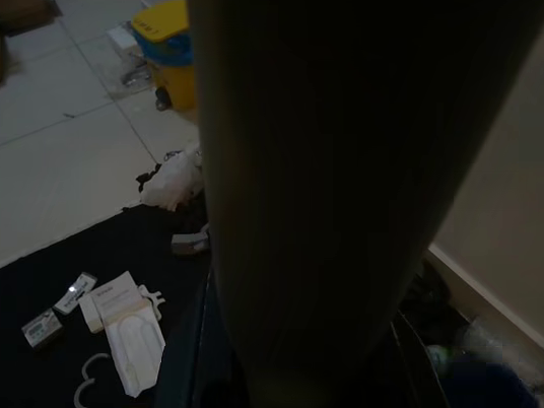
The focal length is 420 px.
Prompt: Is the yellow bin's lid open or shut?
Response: Shut

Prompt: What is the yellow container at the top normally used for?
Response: Holding trash

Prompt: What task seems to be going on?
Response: A camera is being moved over a dim, cluttered floor, but the exact task isn't clear.

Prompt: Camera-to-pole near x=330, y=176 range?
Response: Approx. 4.6 centimeters

